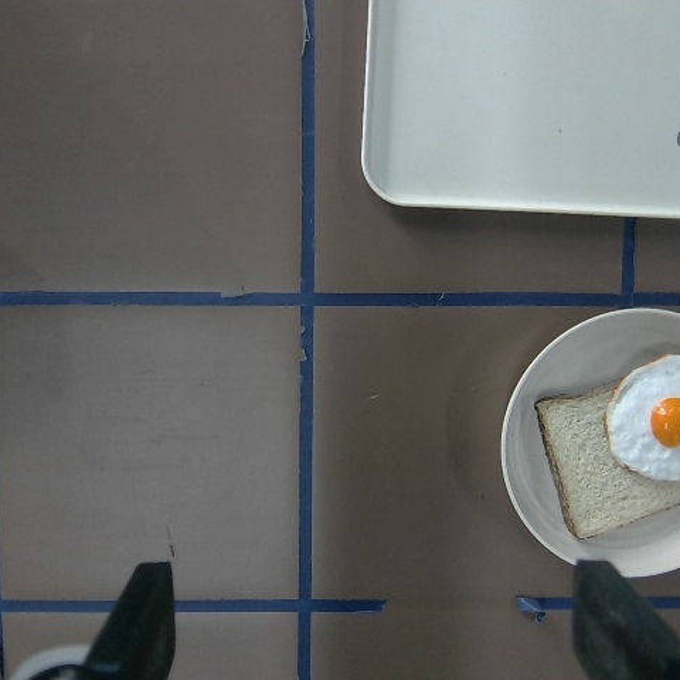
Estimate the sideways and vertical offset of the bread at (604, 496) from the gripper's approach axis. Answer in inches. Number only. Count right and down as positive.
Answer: 7.8, 3.7
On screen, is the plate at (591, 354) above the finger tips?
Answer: yes
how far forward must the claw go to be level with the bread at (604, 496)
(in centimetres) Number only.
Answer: 32.0
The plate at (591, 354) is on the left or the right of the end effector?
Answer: right
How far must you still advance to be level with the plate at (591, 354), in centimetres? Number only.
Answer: 33.2
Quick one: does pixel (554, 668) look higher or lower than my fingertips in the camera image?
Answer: lower
